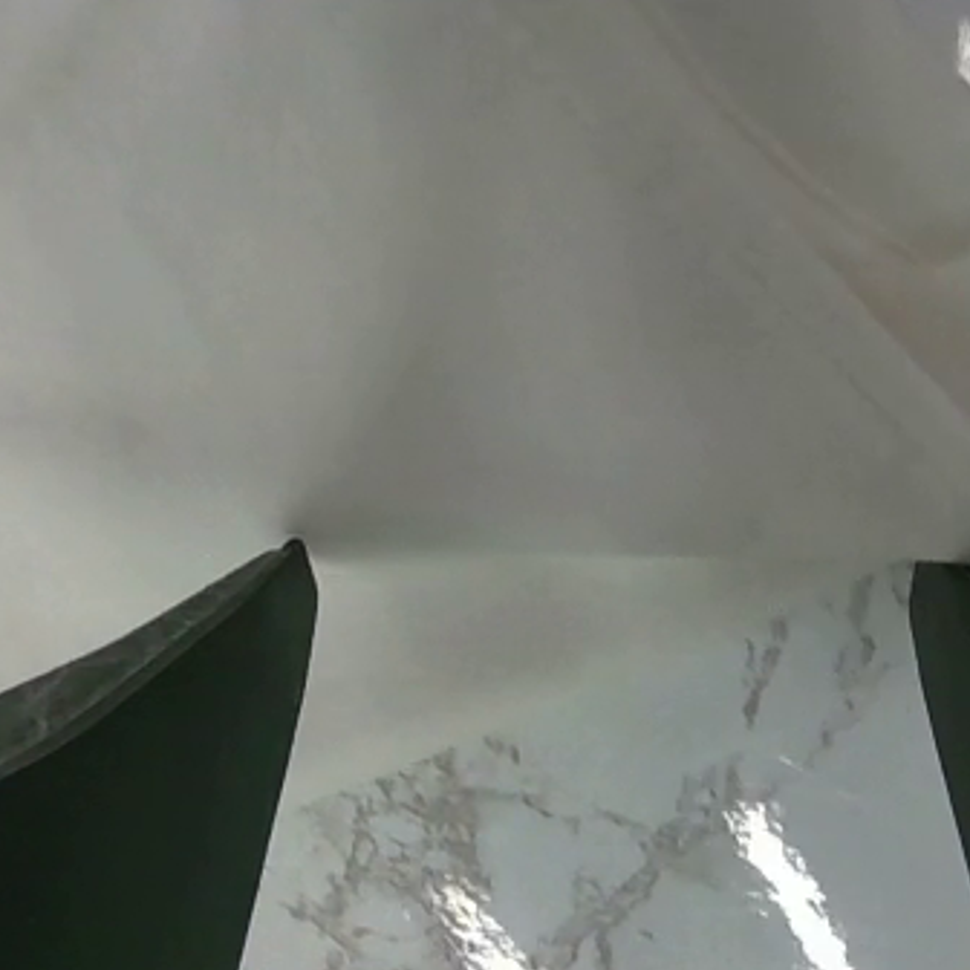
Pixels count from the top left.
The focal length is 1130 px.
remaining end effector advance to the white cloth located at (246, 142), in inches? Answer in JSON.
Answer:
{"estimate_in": 1.5}
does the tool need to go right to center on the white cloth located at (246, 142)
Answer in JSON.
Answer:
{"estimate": false}
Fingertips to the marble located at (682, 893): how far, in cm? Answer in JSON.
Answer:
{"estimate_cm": 6.6}
